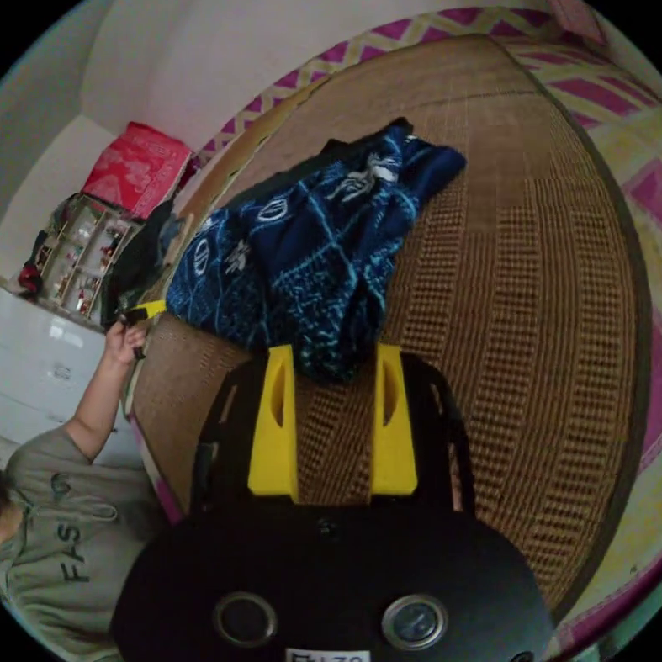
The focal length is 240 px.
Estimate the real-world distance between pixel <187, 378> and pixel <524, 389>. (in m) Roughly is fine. 0.46 m
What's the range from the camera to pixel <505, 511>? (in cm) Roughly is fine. 9 cm
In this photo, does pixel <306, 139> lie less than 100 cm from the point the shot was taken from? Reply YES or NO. YES
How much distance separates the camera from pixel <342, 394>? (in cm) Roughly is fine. 19 cm
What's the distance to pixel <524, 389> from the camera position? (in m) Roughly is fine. 0.12 m
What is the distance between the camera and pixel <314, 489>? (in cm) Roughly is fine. 17 cm
